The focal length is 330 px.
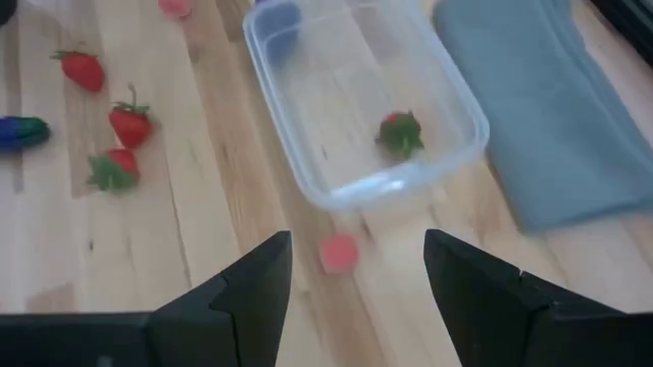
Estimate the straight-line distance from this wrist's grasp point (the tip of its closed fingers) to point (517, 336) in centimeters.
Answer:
5.4

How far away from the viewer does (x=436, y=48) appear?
0.224m

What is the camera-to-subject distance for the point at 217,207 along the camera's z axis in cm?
28.4

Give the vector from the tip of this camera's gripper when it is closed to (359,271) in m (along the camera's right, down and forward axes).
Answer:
(0.014, 0.048, 0.149)

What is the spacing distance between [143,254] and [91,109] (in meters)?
0.167

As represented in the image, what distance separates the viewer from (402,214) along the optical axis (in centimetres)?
27.1

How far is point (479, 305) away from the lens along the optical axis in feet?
0.244

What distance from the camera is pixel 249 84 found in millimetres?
327

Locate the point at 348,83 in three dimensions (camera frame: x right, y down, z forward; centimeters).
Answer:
(1.9, -9.8, 31.8)

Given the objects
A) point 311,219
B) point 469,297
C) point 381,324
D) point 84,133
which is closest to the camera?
point 469,297

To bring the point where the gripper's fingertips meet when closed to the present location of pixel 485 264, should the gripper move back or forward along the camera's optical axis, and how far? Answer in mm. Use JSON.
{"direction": "back", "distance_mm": 32}

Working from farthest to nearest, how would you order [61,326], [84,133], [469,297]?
[84,133], [469,297], [61,326]

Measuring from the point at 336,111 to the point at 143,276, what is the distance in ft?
0.711

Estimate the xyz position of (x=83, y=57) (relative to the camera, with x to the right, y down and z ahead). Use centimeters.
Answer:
(-23.7, -12.4, 31.7)

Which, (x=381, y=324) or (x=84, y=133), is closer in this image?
(x=381, y=324)

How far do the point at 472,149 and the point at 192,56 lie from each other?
0.966ft

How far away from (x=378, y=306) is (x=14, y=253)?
1.016 feet

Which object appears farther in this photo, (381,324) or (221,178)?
(221,178)

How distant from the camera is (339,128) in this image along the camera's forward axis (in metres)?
0.302

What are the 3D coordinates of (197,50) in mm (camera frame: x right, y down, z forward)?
(-138, -142, 346)

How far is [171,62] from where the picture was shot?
0.342 meters

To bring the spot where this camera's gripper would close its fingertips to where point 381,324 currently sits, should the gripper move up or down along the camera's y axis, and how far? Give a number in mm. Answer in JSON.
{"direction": "down", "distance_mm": 84}

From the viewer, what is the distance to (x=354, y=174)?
285 millimetres

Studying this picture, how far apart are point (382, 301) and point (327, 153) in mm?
131

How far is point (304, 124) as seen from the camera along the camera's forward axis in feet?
1.004

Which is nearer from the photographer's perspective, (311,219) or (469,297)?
(469,297)

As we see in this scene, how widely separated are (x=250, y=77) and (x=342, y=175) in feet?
0.459
